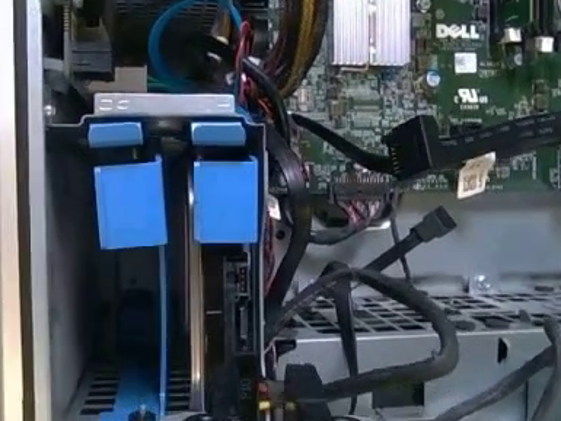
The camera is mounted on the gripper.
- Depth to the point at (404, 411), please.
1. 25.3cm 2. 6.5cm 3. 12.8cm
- 1
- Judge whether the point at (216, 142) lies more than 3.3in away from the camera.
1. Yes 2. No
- 1
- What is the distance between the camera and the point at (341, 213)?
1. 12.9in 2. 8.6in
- 1
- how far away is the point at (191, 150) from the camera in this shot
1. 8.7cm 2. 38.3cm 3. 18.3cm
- 3
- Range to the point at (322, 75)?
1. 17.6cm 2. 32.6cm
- 2
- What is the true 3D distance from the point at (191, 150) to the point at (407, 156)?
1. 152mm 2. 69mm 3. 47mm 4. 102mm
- 2
